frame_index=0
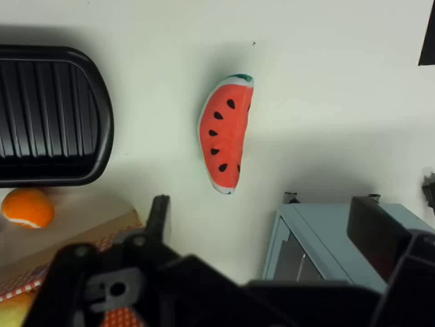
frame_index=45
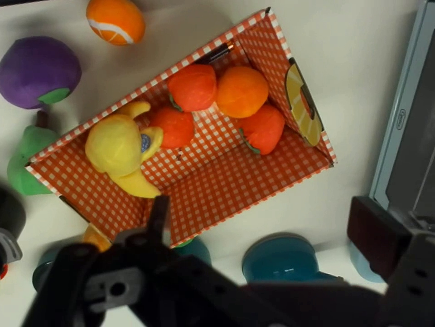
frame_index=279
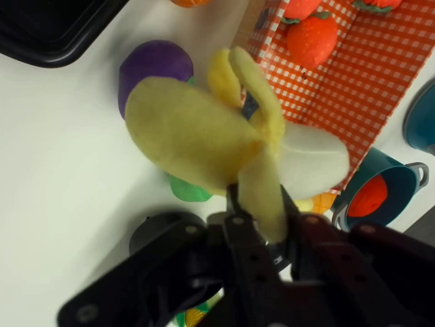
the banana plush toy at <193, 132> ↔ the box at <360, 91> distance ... 29.3 centimetres.
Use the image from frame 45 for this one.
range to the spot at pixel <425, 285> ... 9.1 centimetres.
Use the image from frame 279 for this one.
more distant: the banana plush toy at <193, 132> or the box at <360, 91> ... The box.
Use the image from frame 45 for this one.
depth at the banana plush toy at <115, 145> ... 29.6 centimetres.
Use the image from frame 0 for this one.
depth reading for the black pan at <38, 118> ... 36.0 centimetres.
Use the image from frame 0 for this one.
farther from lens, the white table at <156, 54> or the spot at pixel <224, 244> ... The spot at pixel <224, 244>.
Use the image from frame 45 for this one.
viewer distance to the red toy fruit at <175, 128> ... 36.0 centimetres.
